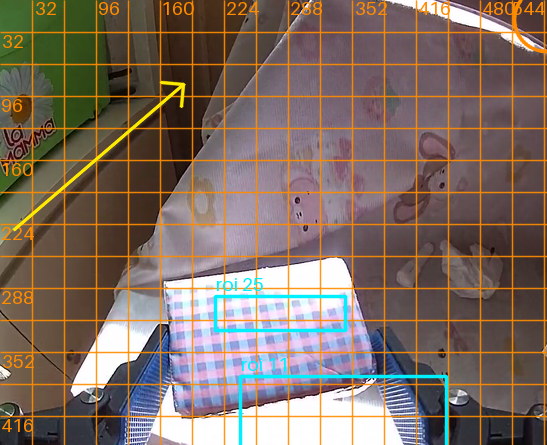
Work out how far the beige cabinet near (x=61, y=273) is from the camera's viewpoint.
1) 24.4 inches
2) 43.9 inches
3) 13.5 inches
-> 3
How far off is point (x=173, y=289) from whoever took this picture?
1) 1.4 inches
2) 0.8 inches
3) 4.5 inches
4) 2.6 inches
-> 3
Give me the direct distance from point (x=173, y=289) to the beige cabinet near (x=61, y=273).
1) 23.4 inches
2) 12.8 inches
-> 2
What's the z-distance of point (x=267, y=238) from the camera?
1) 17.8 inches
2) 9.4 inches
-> 2
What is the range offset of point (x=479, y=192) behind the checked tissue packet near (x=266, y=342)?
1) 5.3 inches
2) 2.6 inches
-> 1
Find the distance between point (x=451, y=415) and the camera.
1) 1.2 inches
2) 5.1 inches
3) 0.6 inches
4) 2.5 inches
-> 4
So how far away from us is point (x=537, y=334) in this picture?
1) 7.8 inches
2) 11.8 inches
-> 1
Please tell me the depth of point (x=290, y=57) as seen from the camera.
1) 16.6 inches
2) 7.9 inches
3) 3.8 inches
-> 2
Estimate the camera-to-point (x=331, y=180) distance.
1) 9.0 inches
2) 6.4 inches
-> 1
